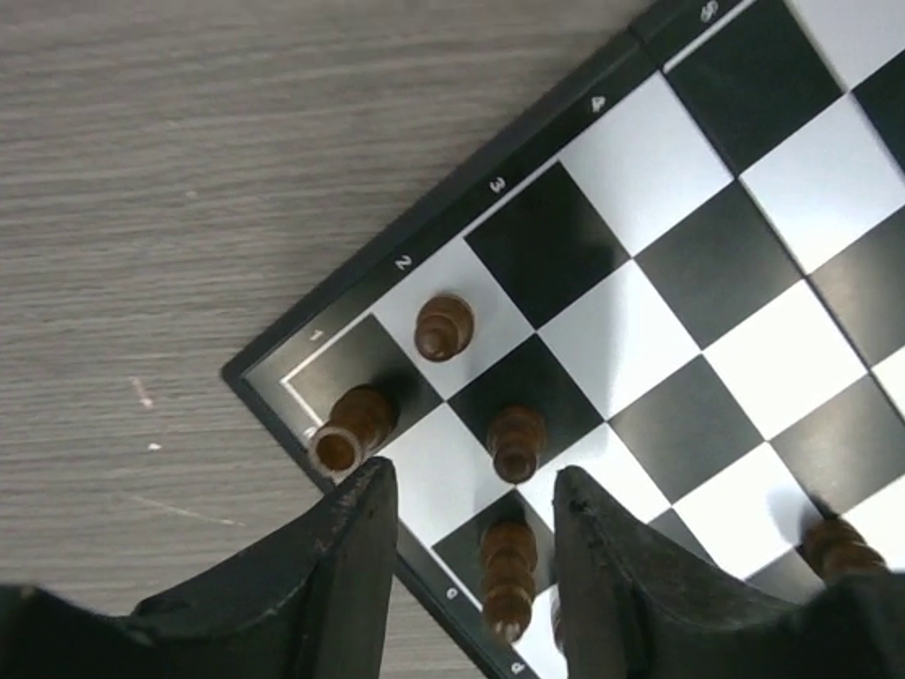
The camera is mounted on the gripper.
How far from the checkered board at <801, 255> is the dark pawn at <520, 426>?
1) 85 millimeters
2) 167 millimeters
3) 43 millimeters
1
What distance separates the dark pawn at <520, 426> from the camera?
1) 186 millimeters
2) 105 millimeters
1
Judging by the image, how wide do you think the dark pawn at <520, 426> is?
15 millimeters
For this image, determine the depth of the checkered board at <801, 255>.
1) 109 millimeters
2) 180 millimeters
2
